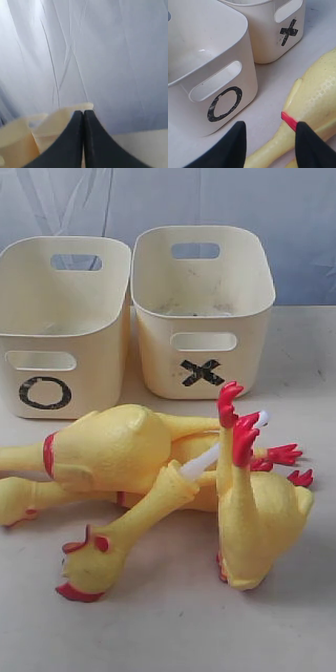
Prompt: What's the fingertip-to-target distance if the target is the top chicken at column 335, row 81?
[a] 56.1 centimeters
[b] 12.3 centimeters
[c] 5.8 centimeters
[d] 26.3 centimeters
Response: b

